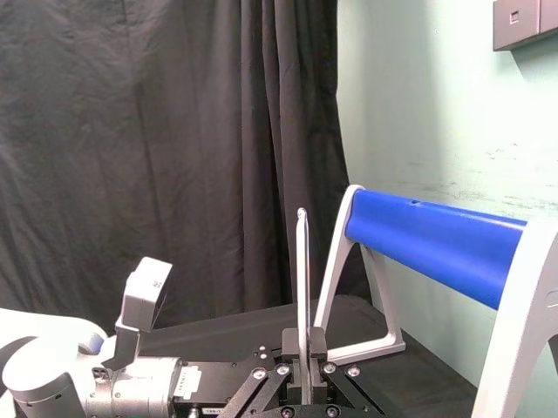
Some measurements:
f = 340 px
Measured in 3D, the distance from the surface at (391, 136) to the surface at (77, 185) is 107.3 cm.
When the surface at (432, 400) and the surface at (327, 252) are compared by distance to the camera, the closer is the surface at (432, 400).
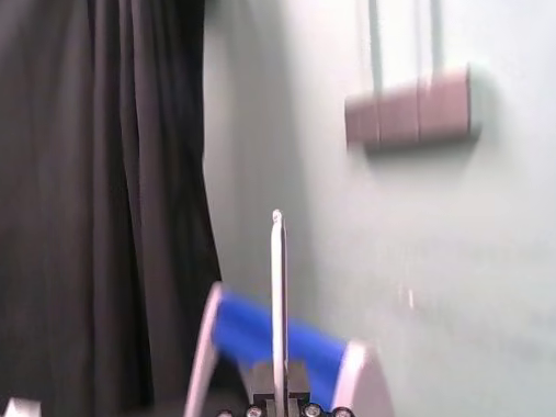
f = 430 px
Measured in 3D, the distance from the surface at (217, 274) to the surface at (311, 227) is 29.9 cm.
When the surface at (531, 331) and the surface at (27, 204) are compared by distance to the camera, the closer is the surface at (531, 331).
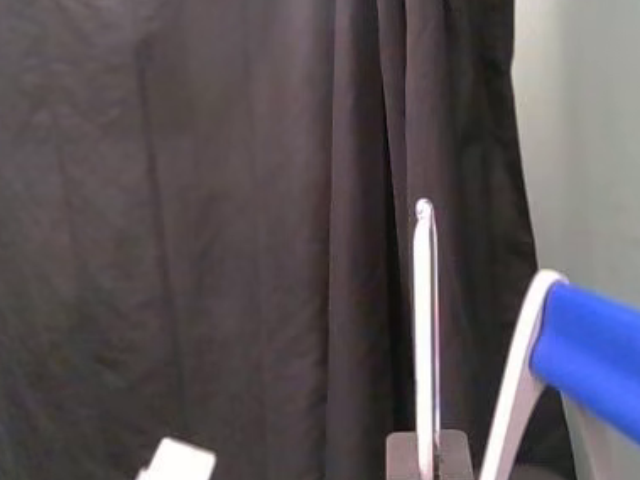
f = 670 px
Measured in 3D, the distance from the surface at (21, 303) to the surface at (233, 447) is 48.7 cm.
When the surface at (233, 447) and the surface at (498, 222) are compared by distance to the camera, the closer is the surface at (498, 222).
